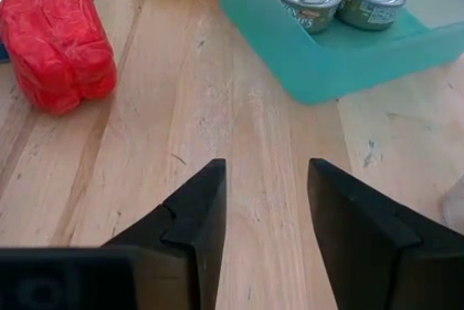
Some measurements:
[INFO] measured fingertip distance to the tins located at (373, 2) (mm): 331
